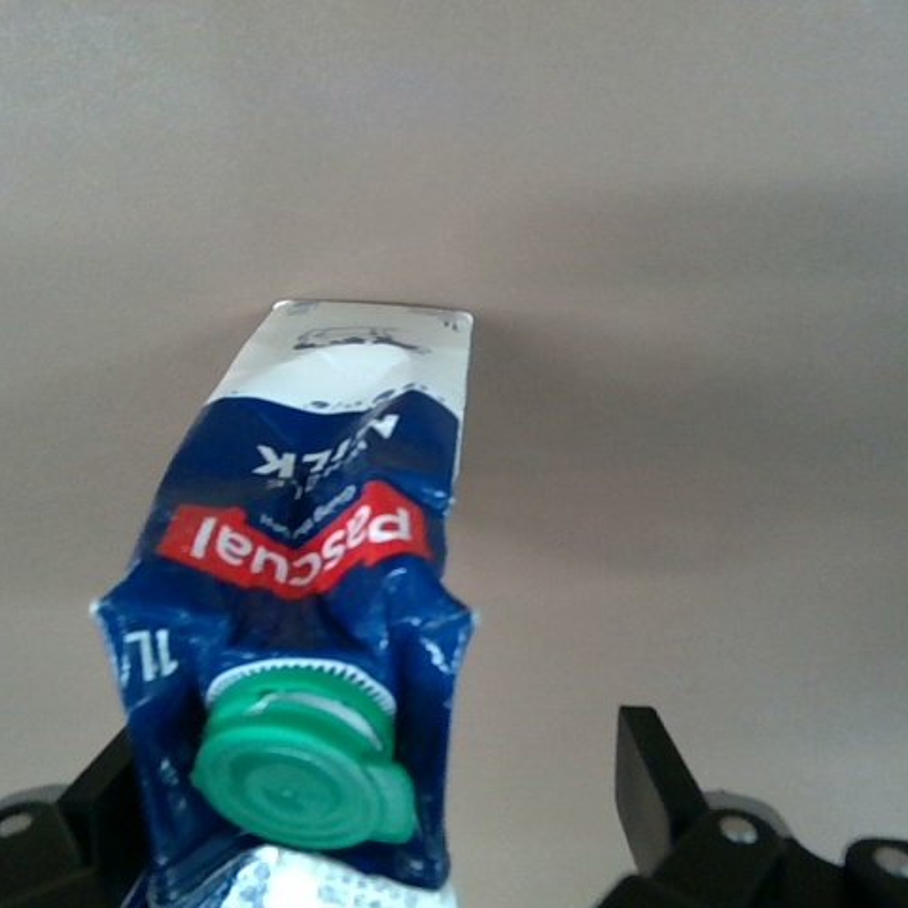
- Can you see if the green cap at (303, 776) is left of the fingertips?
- yes
